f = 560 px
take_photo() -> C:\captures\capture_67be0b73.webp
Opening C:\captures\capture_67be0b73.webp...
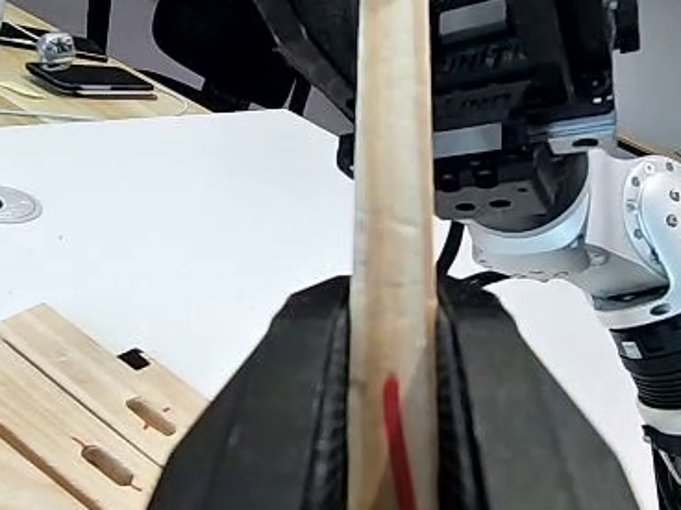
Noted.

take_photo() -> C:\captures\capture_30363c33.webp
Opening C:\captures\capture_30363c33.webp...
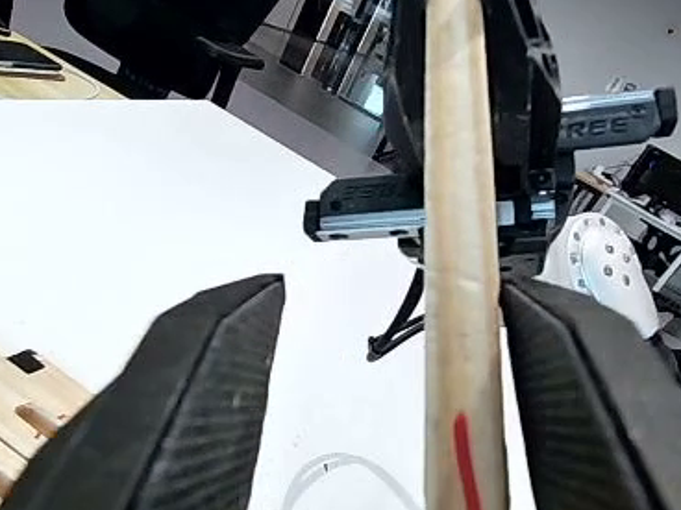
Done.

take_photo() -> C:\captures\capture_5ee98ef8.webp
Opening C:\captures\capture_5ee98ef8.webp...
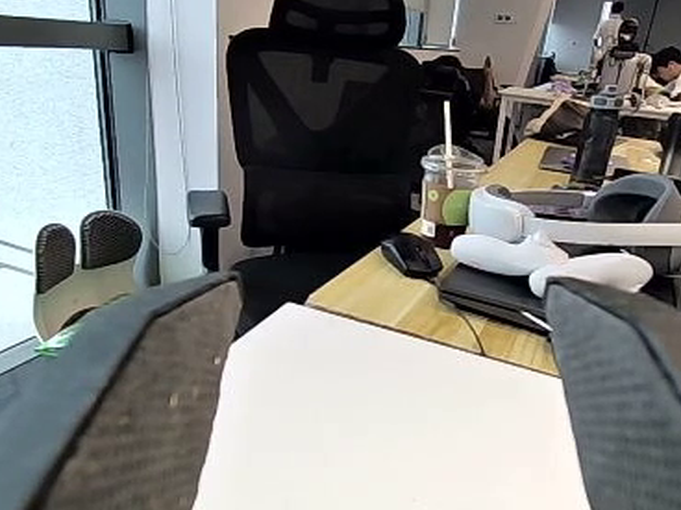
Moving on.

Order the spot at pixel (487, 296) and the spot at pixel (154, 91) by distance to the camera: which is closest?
spot at pixel (487, 296)

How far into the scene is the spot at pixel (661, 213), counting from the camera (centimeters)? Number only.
61.8

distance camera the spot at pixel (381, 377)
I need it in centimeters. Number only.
46.2

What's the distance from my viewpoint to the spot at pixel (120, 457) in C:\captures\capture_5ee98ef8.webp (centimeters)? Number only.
6.6

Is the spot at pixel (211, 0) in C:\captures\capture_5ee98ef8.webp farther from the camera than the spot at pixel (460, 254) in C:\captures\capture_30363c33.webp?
yes

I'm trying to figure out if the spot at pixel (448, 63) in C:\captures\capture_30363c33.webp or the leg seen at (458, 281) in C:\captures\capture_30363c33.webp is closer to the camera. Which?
leg seen at (458, 281) in C:\captures\capture_30363c33.webp

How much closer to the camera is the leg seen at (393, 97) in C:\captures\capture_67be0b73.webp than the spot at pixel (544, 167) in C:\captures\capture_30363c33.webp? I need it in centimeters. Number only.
7.8

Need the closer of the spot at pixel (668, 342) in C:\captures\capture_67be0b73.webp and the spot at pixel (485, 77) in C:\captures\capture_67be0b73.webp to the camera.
spot at pixel (485, 77) in C:\captures\capture_67be0b73.webp

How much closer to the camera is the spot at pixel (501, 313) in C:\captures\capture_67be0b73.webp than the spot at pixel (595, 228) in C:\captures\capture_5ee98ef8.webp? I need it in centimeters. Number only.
53.4

